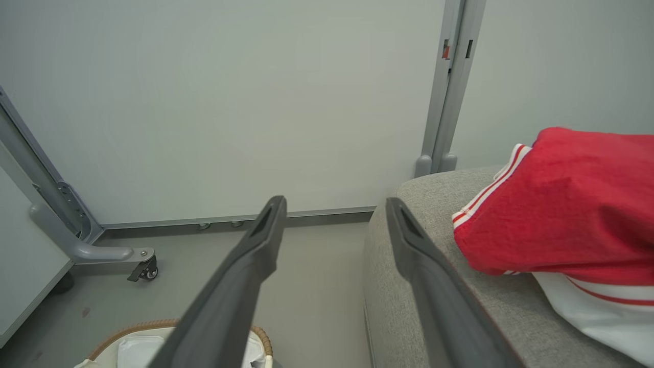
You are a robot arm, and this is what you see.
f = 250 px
Seen from the camera, the point at (536,22) lies at a depth of 48 centimetres.
The depth of the point at (427,325) is 7 centimetres.
Looking through the camera, the point at (137,187) is about 65 centimetres away.
Between the point at (64,319) and the point at (378,238), the lens is nearest to the point at (378,238).
